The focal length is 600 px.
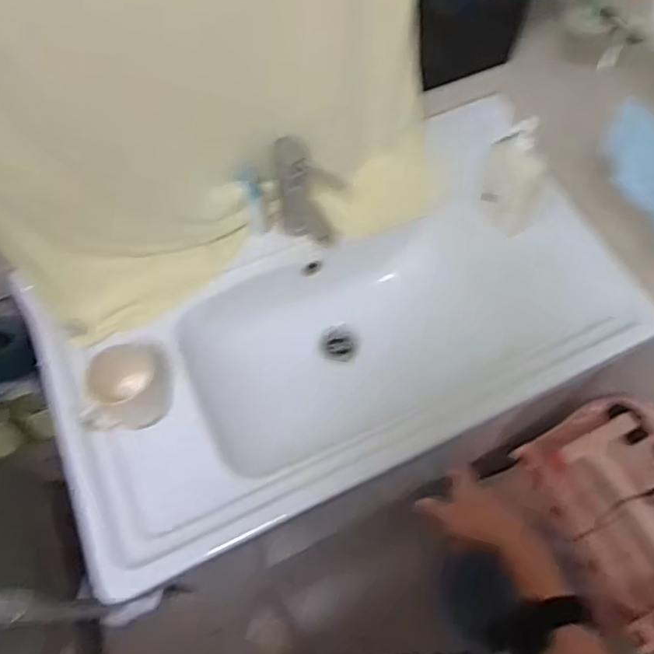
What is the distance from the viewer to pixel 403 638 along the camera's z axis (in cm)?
143.8

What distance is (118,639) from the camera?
1.425m

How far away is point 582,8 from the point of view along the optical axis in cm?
62.2

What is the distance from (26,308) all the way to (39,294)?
0.103 feet

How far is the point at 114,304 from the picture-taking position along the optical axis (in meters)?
0.893

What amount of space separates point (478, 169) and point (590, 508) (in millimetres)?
716

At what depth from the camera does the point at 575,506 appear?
1.220 meters

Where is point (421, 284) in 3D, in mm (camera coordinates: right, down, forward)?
(158, -73, 999)

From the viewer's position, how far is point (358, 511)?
1.460m

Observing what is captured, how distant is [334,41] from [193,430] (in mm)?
556

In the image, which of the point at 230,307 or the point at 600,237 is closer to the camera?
the point at 600,237

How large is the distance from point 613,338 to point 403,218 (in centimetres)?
37.0

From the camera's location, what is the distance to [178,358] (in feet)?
3.047

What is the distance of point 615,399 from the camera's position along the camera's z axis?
100.8 centimetres

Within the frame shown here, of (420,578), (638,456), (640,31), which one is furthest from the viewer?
(420,578)

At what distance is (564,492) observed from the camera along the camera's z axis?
4.004 ft

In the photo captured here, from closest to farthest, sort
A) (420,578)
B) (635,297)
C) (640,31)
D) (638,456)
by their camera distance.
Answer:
(640,31) < (635,297) < (638,456) < (420,578)

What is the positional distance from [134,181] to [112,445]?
35.3cm

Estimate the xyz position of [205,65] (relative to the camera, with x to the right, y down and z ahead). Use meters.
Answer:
(-0.136, -0.294, 0.664)

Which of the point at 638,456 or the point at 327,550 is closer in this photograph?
the point at 638,456

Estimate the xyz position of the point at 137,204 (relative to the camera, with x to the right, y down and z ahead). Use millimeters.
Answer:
(-257, -167, 818)

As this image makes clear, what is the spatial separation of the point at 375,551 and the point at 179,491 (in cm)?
77.0

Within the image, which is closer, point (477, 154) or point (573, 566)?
point (477, 154)
